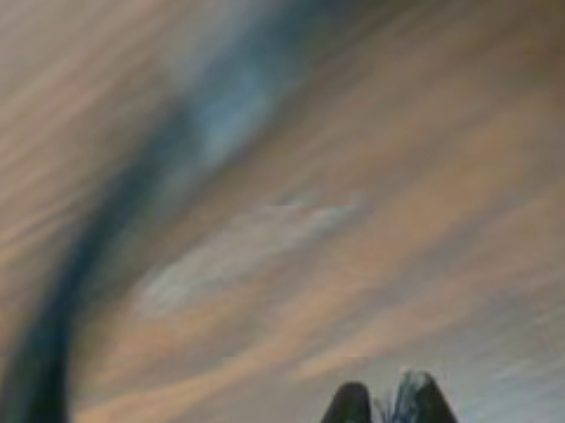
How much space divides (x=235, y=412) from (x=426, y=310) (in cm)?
7.0

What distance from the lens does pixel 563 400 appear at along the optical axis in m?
0.201

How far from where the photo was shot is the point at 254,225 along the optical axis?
245mm

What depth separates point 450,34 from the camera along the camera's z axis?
0.719ft

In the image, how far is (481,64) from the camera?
0.215 metres

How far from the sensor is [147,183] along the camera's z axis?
0.865 ft

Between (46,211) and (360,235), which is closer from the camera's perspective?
(360,235)

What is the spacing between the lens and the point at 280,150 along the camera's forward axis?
0.795ft

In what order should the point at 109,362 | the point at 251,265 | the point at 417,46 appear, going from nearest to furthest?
the point at 417,46, the point at 251,265, the point at 109,362

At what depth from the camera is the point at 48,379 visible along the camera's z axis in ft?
0.913

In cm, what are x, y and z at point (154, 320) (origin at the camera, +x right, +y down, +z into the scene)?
(-4.1, 3.5, 26.0)

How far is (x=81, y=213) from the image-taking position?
27.6 cm

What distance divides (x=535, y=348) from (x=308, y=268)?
71 millimetres

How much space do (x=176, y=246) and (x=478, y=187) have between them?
10.2 centimetres

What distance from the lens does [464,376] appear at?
21.3 centimetres

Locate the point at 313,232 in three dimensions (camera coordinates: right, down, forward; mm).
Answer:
(10, 6, 236)

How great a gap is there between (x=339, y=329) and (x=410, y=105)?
0.230 feet

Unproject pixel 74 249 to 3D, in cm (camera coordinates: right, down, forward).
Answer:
(-7.1, 1.3, 27.6)

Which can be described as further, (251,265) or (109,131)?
(109,131)

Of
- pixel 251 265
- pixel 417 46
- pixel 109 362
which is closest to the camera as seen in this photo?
pixel 417 46

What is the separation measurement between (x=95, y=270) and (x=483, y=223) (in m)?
0.134

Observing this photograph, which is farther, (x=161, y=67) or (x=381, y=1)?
(x=161, y=67)
